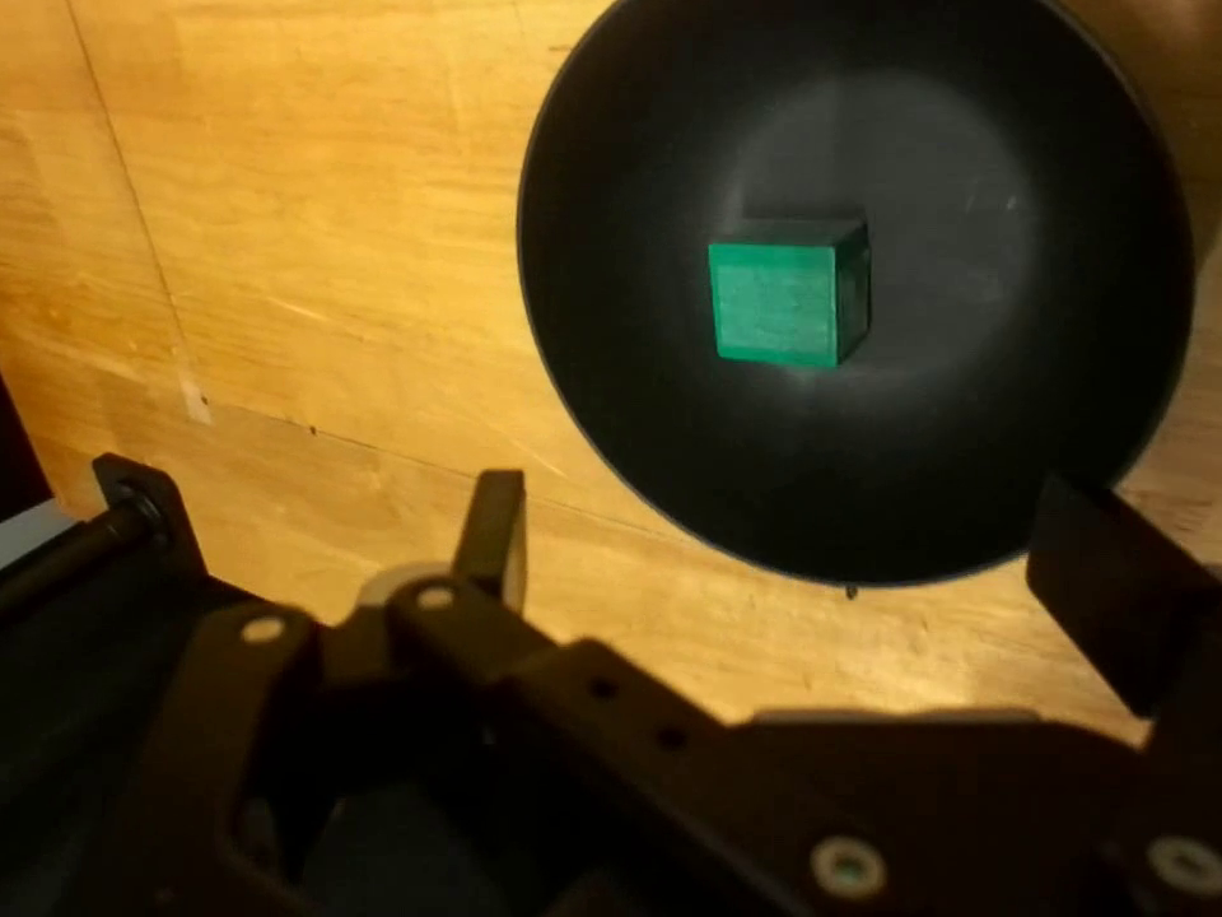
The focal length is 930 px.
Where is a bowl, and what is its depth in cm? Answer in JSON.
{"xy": [979, 447], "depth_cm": 27.7}
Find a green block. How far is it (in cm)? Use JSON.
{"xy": [778, 305], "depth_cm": 27.7}
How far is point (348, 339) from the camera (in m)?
0.450
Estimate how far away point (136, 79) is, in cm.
44.5
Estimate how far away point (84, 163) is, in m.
0.499
